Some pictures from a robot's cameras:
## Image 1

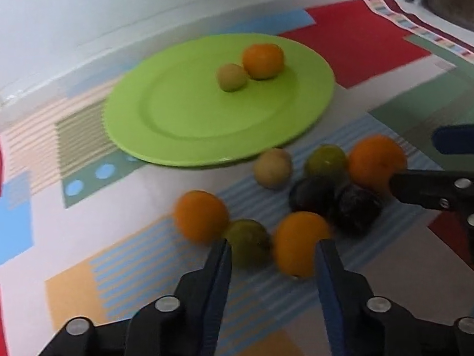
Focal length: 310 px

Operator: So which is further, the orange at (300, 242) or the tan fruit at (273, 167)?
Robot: the tan fruit
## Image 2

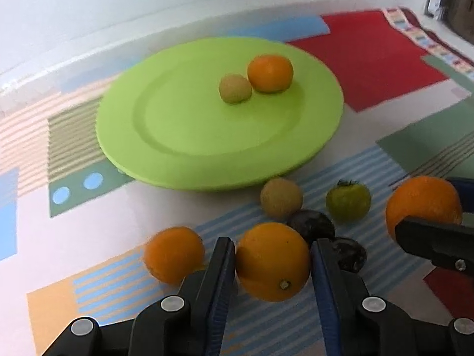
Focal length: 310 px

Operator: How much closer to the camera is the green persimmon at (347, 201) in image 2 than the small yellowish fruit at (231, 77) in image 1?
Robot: 9.0 cm
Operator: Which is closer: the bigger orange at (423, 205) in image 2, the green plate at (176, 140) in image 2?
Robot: the bigger orange
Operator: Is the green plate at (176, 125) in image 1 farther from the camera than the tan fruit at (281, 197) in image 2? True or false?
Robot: true
